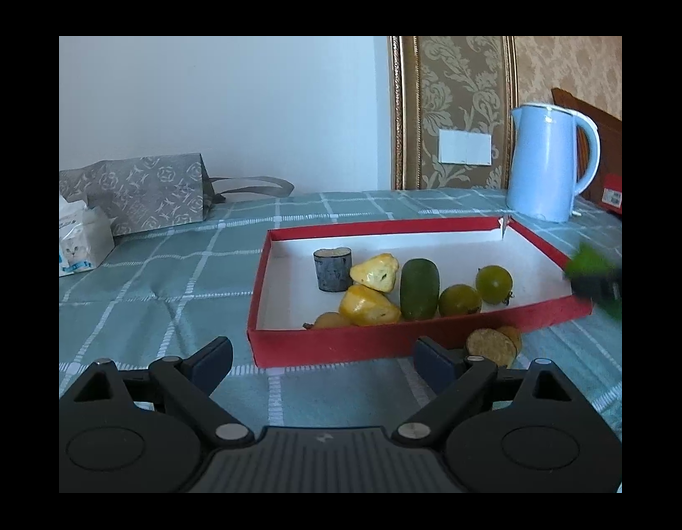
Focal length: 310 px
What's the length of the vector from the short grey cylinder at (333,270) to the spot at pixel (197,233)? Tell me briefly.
About 277 millimetres, straight-line.

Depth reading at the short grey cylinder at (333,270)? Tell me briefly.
Close to 274 millimetres.

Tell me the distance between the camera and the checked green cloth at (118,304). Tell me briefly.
258 millimetres, roughly.

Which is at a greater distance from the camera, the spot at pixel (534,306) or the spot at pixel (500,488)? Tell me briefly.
The spot at pixel (534,306) is the farther one.

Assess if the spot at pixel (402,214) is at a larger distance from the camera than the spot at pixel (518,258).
yep

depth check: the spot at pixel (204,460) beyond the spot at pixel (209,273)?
nope

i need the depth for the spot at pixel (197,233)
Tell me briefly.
443 millimetres.

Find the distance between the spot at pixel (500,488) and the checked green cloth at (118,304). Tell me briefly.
Approximately 337 millimetres.

